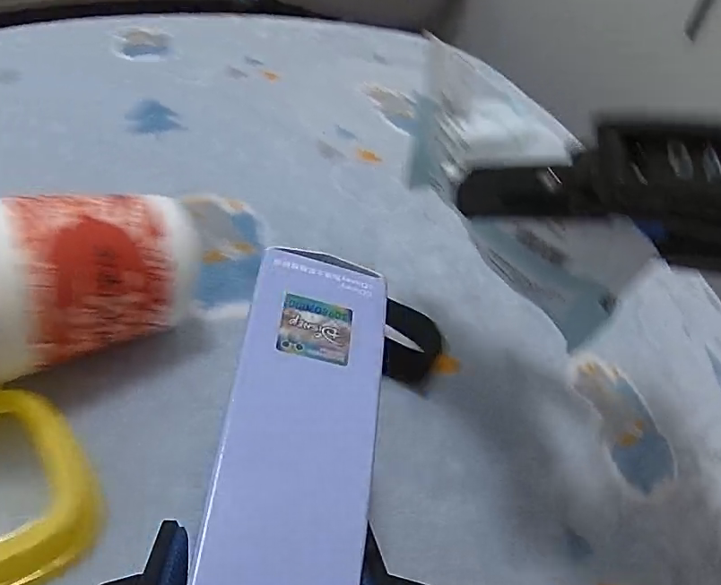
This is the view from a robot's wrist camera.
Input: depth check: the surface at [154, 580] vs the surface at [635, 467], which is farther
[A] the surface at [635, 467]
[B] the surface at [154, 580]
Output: A
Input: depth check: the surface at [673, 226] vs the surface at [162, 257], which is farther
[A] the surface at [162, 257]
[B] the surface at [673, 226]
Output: A
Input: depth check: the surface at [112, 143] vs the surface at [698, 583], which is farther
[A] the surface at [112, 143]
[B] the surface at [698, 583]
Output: A
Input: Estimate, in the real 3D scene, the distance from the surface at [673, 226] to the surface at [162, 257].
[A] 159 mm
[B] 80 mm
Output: A
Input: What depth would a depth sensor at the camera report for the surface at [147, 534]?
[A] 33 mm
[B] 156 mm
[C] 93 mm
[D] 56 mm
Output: B
